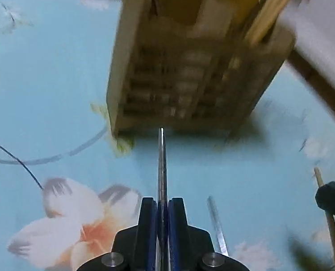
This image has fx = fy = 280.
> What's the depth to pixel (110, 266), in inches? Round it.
3 in
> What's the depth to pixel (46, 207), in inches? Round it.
7 in
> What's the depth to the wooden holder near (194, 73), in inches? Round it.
9 in
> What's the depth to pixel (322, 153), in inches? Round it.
13 in
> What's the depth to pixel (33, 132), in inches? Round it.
9 in
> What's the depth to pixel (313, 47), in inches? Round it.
21 in
